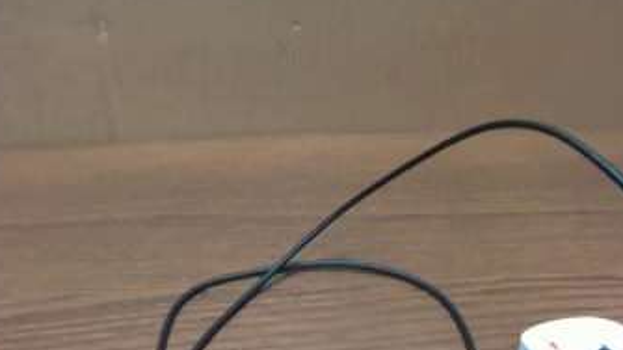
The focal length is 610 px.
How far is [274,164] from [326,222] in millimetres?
135

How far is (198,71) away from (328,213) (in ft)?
0.709

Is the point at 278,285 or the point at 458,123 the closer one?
the point at 278,285

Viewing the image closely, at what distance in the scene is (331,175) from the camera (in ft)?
1.803

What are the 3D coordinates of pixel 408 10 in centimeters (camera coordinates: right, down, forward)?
(9.3, -15.9, 58.3)

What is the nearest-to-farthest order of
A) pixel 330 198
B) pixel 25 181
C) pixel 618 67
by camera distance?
pixel 330 198 → pixel 25 181 → pixel 618 67

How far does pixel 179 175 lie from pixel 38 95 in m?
0.187

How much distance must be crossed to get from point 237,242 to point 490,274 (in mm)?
183

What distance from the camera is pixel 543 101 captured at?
0.627m

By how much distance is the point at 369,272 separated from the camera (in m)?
0.422

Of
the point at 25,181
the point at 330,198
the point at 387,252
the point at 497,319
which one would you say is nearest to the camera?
the point at 497,319

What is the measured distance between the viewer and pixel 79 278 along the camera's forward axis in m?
0.423

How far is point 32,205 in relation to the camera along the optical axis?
0.513 m

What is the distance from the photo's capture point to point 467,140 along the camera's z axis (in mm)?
609

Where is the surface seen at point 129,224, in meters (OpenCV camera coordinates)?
(-0.147, 0.040, 0.485)

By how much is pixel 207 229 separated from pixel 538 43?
375 mm

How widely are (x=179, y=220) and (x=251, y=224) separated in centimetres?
5.9

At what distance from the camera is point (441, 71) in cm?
61.1

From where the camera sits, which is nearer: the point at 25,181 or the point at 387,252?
the point at 387,252

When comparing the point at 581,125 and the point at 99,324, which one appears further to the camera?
the point at 581,125

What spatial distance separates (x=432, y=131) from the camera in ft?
2.082

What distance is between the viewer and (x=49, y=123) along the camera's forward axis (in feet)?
2.045

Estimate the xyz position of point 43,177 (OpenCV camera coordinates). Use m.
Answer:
(-0.251, 0.003, 0.559)
